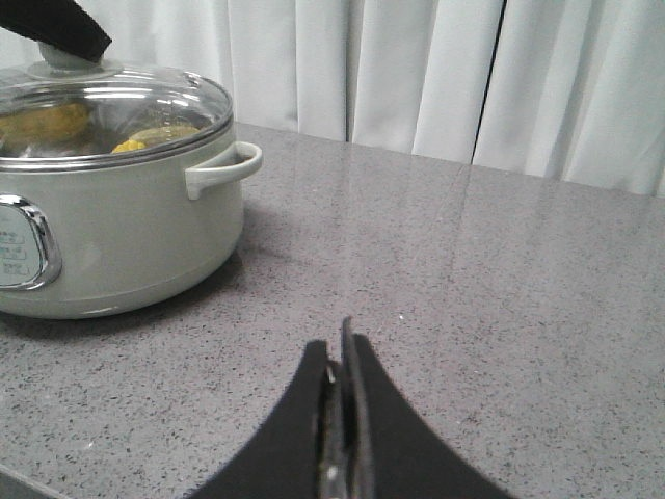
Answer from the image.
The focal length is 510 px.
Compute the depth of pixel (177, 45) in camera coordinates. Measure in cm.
87.2 centimetres

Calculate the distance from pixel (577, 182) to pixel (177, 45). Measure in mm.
671 millimetres

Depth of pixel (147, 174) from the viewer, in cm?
35.3 centimetres

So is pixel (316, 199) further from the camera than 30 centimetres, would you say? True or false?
true

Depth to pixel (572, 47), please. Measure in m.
0.654 metres

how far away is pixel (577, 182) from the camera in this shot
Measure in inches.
28.5 inches

